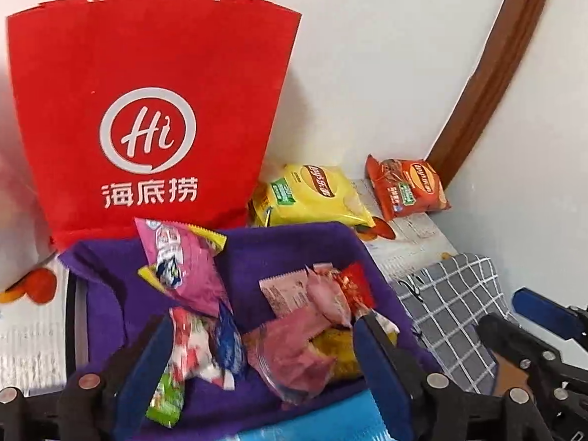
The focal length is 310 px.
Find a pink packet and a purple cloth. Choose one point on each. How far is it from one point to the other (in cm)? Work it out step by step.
Pink packet: at (178, 256), depth ≈ 25.8 cm
Purple cloth: at (122, 301), depth ≈ 28.3 cm
Offset in the image plane ≈ 8.3 cm
Depth offset = 28.3 − 25.8 = 2.5 cm
Distance = √(offset in the image plane² + depth offset²) = √(8.3² + 2.5²) = 8.7 cm
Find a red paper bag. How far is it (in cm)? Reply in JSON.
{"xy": [147, 98], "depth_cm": 21.2}
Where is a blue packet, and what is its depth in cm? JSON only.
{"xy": [231, 355], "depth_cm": 23.2}
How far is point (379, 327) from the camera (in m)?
0.102
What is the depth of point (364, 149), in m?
0.505
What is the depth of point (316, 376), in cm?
23.0
